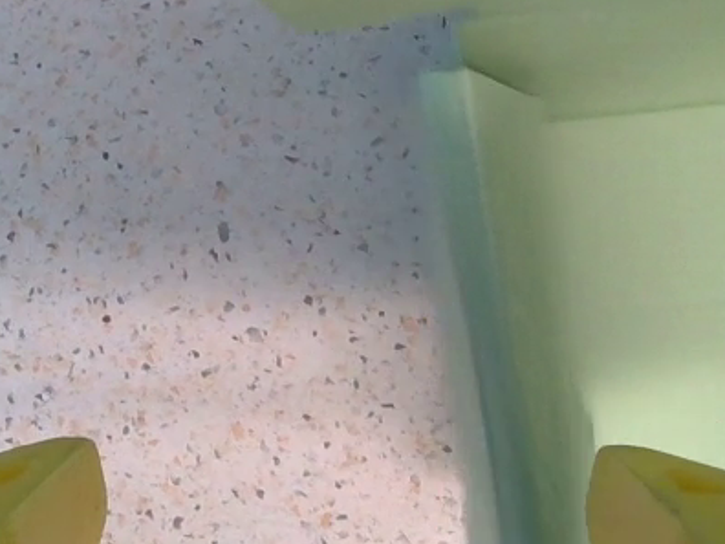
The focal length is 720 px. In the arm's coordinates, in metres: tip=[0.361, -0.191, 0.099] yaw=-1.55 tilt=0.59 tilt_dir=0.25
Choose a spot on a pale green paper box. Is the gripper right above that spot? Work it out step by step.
Pale green paper box: pixel (674, 140)
Spot straight below the gripper: (400, 389)
Gap right in the image ~ 0.067 m
Gap up in the image ~ 0.061 m
Image right, in the arm's axes = (cos(yaw), sin(yaw)) = (cos(-1.55), sin(-1.55)) = (0.021, -1.000)
Image up, in the arm's axes = (-sin(yaw), cos(yaw)) = (1.000, 0.021)
Move = gap right * image right + gap up * image up = 0.067 * (0.021, -1.000) + 0.061 * (1.000, 0.021) = (0.062, -0.066) m
New position = tip + move = (0.361, -0.191) + (0.062, -0.066) = (0.423, -0.257) m
Length of the move = sqrt(0.062**2 + (-0.066)**2) = 0.091 m
Lined up (within 0.02 m)? 0.091 >= 0.02, so no
